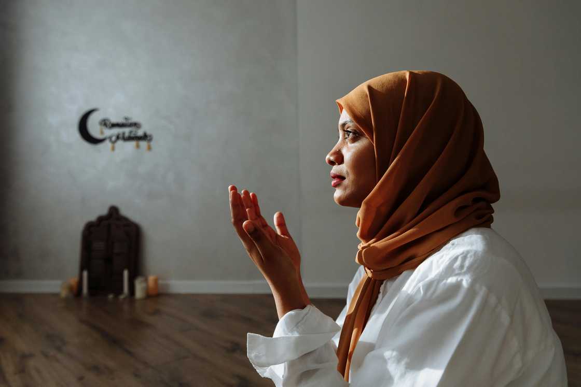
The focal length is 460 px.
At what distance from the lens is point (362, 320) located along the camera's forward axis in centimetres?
107

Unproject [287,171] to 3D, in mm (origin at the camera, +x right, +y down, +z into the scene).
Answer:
(-31, -203, 4312)

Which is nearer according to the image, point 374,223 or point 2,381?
point 374,223

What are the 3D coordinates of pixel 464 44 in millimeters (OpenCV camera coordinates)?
(1449, -1247, 3873)

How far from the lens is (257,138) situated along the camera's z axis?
434cm

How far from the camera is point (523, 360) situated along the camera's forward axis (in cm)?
77

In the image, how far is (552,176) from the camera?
149 inches

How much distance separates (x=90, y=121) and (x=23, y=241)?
53.2 inches

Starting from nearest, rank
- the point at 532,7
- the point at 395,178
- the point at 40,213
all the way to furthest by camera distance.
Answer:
the point at 395,178 → the point at 532,7 → the point at 40,213

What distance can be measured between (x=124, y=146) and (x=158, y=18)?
1268mm

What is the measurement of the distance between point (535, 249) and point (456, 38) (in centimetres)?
187

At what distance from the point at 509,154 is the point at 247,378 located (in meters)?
2.83

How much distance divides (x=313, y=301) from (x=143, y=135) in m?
2.23

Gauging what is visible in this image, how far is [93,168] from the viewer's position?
178 inches

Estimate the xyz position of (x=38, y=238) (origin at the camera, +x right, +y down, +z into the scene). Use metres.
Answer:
(-2.47, 0.44, 4.55)

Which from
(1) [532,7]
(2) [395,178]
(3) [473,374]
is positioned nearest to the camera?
(3) [473,374]

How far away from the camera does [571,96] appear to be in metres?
3.80

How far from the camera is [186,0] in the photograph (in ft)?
14.5

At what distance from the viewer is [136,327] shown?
3201 millimetres

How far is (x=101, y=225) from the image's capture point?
176 inches

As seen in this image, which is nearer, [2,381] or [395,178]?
[395,178]

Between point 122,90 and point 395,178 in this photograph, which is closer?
point 395,178

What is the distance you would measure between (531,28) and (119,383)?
395cm
